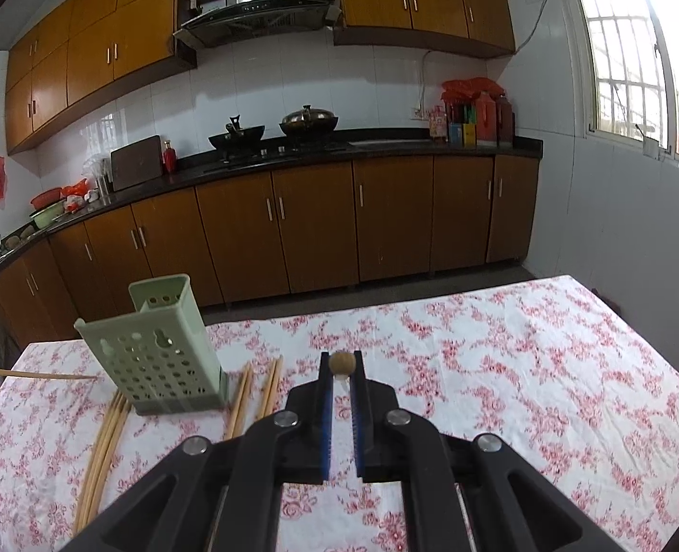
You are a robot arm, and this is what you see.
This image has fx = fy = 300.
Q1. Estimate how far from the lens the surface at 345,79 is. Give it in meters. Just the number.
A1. 1.58

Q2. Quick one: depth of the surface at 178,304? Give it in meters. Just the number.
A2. 0.22

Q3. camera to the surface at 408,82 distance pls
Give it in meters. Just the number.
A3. 1.62

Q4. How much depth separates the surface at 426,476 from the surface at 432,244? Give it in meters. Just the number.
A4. 1.51

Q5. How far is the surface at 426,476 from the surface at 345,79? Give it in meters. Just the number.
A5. 2.00

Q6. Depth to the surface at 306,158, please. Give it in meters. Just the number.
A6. 1.27

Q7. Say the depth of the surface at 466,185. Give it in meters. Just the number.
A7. 1.42

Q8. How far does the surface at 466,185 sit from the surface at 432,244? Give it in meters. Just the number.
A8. 0.38

